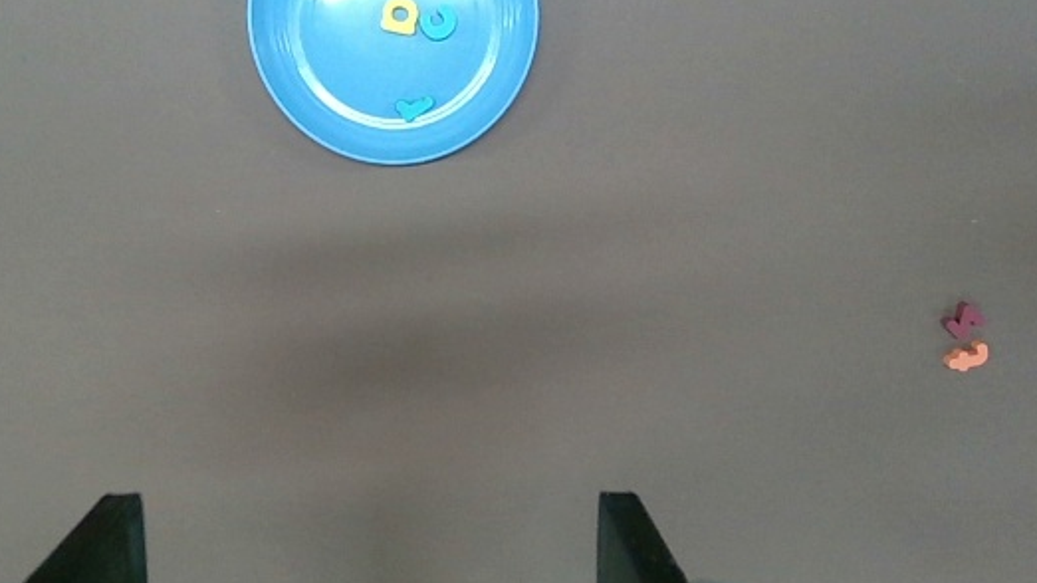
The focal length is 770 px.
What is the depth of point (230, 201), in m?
0.569
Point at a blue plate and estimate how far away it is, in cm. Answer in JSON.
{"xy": [488, 84], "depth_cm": 54.1}
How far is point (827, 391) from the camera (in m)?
0.601
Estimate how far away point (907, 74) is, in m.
0.552
